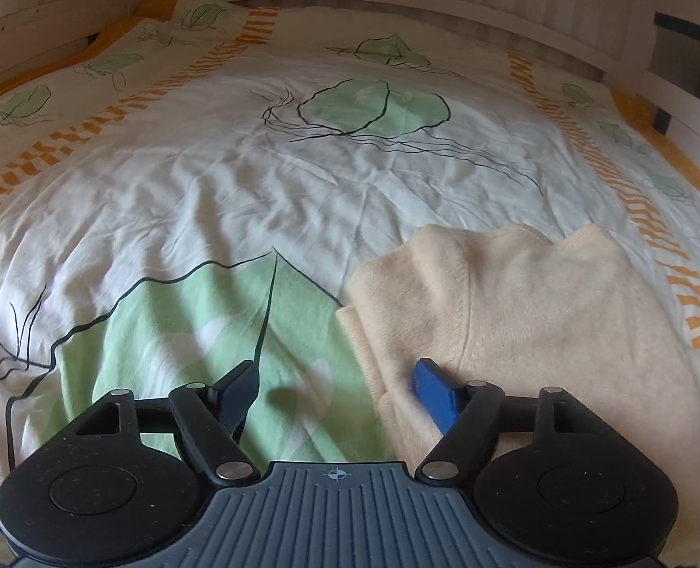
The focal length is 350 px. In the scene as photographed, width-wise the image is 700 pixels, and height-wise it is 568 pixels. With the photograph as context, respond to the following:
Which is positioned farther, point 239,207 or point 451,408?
point 239,207

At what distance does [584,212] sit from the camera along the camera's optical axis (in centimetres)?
32.2

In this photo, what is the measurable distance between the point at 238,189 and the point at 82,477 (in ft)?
0.91

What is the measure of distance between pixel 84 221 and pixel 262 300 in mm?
200

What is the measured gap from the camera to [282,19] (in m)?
0.82

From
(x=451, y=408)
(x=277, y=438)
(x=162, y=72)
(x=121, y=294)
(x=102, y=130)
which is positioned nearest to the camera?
(x=451, y=408)

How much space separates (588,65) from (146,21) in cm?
156.1

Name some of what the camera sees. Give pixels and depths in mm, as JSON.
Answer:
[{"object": "bed cover", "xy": [228, 201], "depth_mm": 272}, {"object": "small cream knitted garment", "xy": [518, 313], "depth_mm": 148}]

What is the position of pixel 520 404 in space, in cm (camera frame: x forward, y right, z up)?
(8.5, 4.8, -3.3)

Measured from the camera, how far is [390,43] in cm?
84.4

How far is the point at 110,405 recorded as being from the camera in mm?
76

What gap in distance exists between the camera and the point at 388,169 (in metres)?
0.34

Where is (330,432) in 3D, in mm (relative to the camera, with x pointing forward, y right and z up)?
(145, -8, -66)

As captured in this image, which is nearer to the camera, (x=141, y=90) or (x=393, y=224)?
(x=393, y=224)

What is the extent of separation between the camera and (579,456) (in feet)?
0.18

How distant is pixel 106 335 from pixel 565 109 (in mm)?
1082

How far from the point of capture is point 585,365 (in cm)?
12.8

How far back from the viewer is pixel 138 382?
5.77 inches
